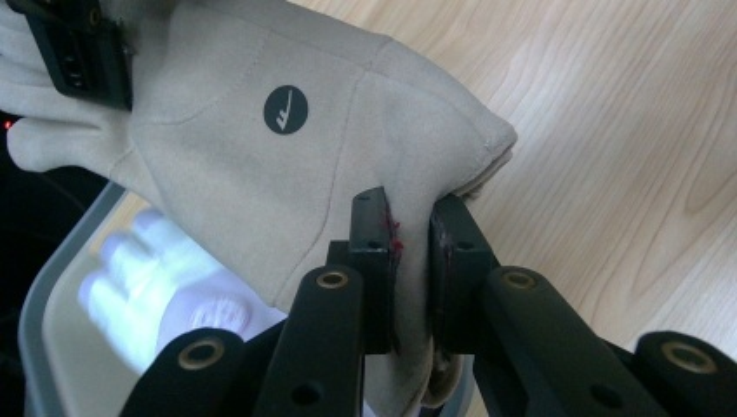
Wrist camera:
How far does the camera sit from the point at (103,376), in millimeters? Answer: 255 mm
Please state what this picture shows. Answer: A black gripper holds a beige glove by its cuff above a light wood-grain surface and a container with a pale glove in it.
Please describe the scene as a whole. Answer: A beige glove with a round dark emblem is pinched between the black jaws of a gripper, while another black mechanical part is visible at the upper left, against the glove. Below it, a pale glove with a lavender tint lies in a light container with a grey rim. A light wood-grain surface fills the right side of the view, and the area at the far left is dark.
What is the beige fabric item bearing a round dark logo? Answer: A beige glove
